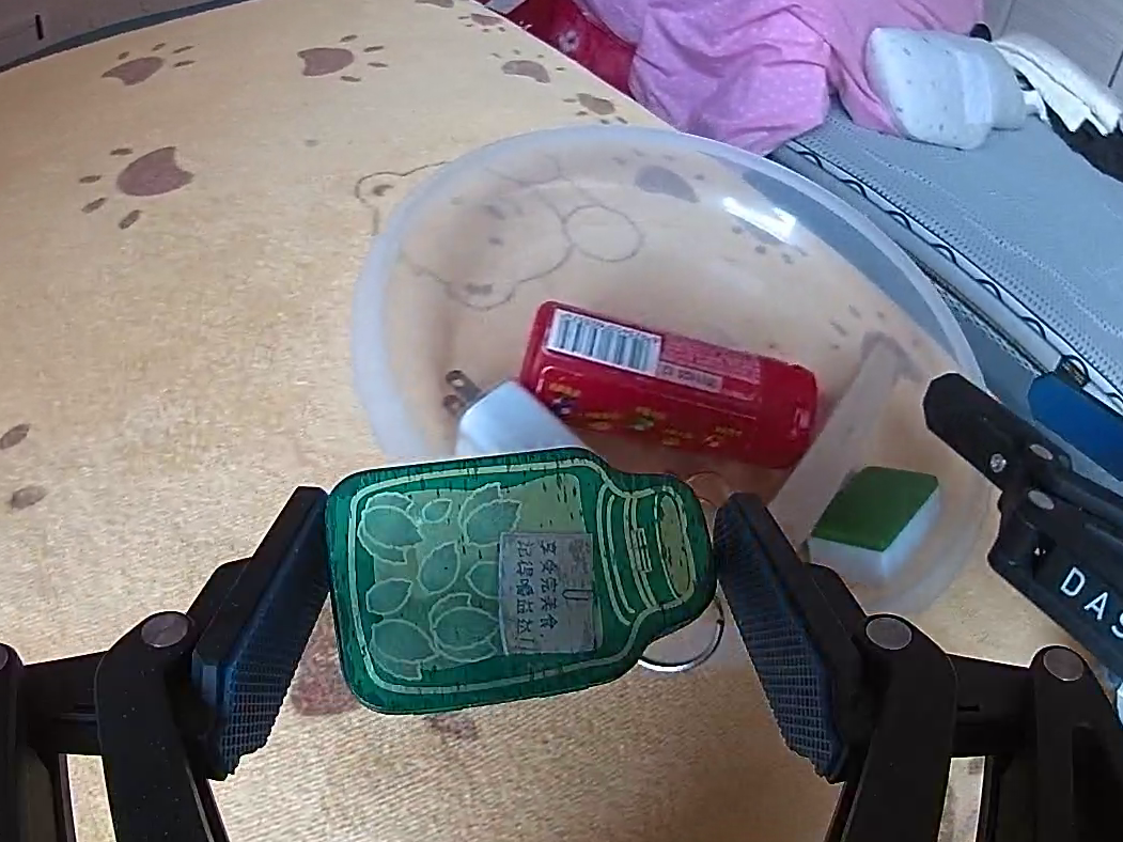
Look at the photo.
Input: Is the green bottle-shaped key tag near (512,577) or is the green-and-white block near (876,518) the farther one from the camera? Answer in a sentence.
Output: As for the green bottle-shaped key tag near (512,577) and the green-and-white block near (876,518), the farther away is the green-and-white block.
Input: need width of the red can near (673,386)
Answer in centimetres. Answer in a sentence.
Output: The red can near (673,386) has a width of 3.3 centimetres.
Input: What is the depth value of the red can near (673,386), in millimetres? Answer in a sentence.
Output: The distance from the camera to the red can near (673,386) is 184 millimetres.
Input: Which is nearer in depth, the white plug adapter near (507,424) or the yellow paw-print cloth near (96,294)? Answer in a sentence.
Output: From the camera's viewpoint, the closer of the white plug adapter near (507,424) and the yellow paw-print cloth near (96,294) is the white plug adapter.
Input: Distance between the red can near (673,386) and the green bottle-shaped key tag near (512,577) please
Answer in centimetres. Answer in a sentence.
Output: The segment joining the red can near (673,386) and the green bottle-shaped key tag near (512,577) has a length of 10.0 centimetres.
